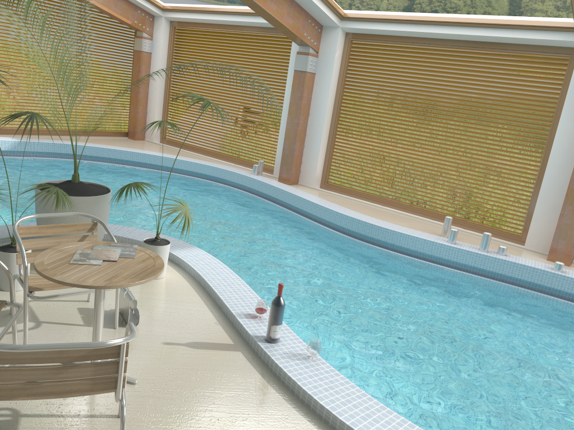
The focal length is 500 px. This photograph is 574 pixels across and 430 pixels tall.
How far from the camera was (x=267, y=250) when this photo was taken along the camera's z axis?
6.56m

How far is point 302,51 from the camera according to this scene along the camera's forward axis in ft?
30.7

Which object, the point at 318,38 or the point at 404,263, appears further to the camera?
the point at 318,38

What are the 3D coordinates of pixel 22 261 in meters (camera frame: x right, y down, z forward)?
(-1.79, 0.31, 3.36)

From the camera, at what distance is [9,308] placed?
3.61 metres

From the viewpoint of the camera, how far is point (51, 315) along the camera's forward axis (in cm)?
360

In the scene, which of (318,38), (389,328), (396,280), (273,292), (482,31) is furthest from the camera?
(318,38)

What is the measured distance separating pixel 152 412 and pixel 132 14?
1101 cm

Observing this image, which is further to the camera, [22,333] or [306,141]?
[306,141]

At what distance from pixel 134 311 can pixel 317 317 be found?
1837 millimetres

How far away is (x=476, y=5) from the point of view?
15.1 m

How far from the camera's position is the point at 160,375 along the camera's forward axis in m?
3.09

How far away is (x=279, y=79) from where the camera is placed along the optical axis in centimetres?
1065

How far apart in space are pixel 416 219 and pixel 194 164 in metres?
4.71

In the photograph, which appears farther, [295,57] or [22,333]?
[295,57]

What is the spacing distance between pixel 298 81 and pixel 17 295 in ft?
22.5

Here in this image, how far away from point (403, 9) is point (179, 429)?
15589 millimetres

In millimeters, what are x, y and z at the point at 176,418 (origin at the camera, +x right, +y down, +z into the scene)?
(-605, 1119, 2730)

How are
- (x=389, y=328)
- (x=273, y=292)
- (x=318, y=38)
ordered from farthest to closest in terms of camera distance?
(x=318, y=38), (x=273, y=292), (x=389, y=328)

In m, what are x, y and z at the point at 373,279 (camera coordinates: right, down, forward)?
(1.06, 0.79, 6.08)

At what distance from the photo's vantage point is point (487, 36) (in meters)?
7.64

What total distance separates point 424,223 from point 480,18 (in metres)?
3.29

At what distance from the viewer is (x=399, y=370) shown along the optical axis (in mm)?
4085
